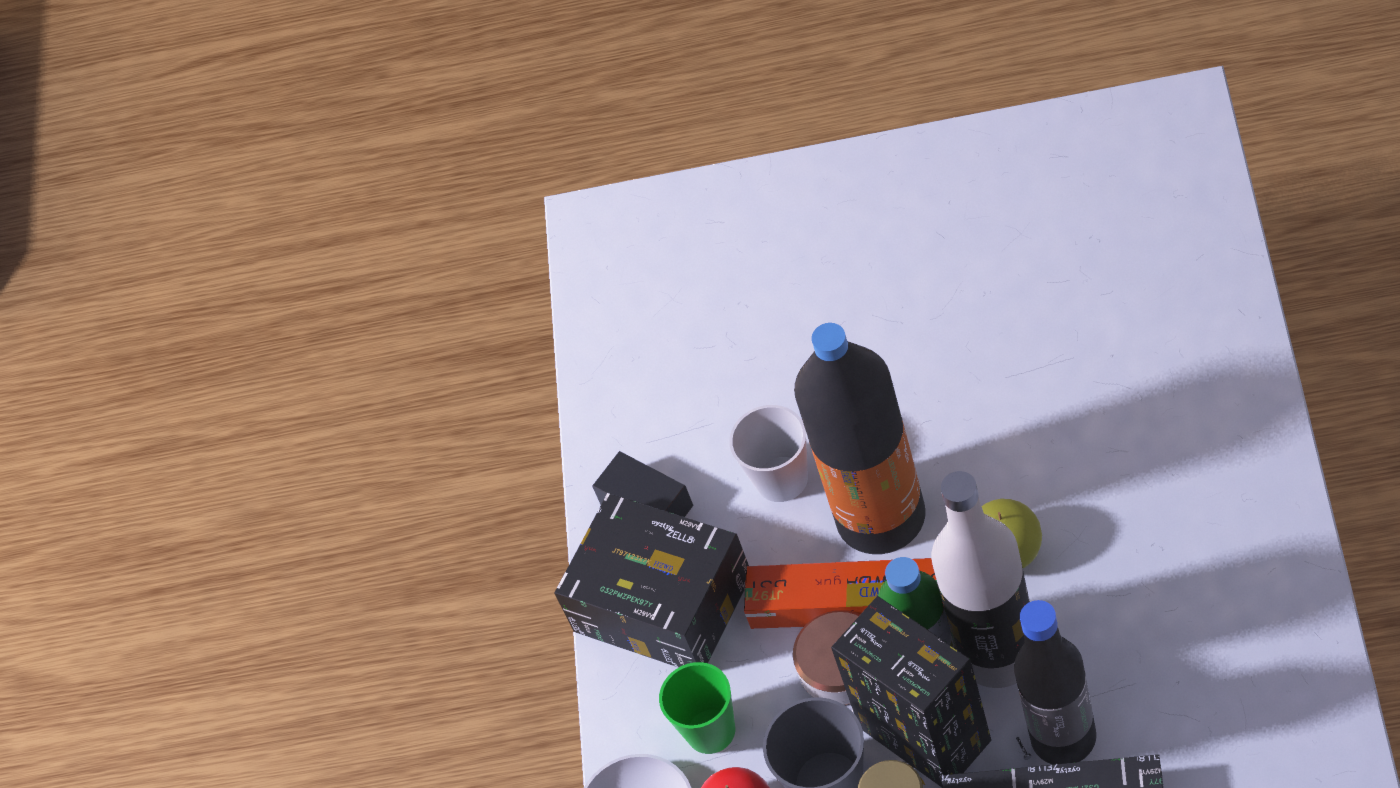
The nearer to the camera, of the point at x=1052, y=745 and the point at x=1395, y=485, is the point at x=1052, y=745.
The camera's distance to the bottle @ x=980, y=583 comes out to two hundred forty-four centimetres.
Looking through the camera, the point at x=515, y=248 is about three hundred eighty-five centimetres away.
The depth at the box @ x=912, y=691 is two hundred forty-three centimetres.
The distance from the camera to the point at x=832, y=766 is two hundred fifty-nine centimetres.
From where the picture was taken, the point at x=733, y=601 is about two hundred sixty-nine centimetres away.
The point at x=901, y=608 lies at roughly two hundred fifty-two centimetres from the camera.
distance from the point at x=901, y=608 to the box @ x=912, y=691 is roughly eleven centimetres
